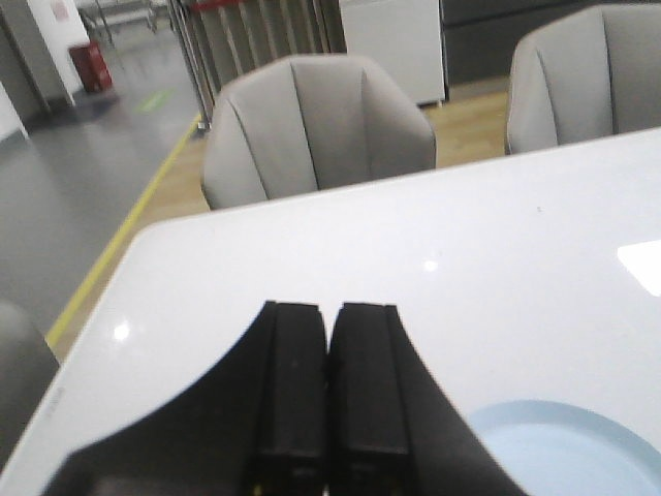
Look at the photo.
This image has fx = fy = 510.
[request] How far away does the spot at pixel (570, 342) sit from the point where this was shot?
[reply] Maybe 493 mm.
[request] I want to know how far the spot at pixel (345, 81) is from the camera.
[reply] Somewhere near 1092 mm.
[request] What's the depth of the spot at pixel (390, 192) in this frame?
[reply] I'd say 827 mm.
